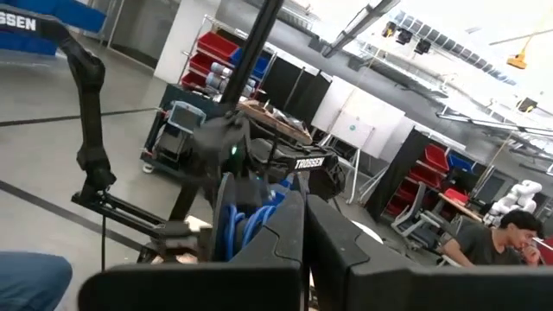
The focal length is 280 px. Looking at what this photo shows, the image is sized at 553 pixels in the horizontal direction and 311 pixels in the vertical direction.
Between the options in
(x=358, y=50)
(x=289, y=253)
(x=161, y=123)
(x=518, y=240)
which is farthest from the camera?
(x=358, y=50)

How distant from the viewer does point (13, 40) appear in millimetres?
3268

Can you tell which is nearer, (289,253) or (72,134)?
(289,253)

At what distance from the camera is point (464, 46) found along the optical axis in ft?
12.341

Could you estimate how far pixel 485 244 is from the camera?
2066 mm

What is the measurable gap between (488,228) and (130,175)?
9.792ft

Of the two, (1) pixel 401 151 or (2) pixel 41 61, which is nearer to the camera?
(2) pixel 41 61

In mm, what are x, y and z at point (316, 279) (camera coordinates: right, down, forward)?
(12, 37, 84)

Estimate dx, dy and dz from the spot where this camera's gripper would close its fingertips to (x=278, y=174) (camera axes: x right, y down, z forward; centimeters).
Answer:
(-0.9, 1.0, 32.9)

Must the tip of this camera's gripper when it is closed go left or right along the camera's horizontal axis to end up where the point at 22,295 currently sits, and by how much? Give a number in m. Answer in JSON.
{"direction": "left", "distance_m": 0.509}

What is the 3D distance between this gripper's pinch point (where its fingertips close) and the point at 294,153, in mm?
399

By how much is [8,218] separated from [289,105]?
136.26 inches

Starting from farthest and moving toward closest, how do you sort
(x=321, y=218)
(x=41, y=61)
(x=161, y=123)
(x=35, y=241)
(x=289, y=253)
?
(x=41, y=61), (x=161, y=123), (x=35, y=241), (x=321, y=218), (x=289, y=253)

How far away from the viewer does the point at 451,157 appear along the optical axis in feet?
15.176

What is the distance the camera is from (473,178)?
14.006 ft

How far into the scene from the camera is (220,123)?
0.382 meters

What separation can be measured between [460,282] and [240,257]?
1.59 inches

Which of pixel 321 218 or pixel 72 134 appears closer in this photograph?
pixel 321 218

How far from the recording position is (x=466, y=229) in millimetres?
2163

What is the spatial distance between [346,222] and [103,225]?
37.40 inches

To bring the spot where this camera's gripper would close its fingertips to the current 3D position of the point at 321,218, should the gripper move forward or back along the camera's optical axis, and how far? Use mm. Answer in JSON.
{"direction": "back", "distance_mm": 27}

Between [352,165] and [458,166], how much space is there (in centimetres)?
168.9

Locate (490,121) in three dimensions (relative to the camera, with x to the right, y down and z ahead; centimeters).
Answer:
(353.9, -59.0, 460.8)

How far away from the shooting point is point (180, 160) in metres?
2.761

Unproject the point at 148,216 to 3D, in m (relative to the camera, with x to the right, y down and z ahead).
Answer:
(-0.379, 0.174, 0.812)

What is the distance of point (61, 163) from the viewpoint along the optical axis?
7.195 feet

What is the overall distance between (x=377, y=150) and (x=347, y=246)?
17.223 ft
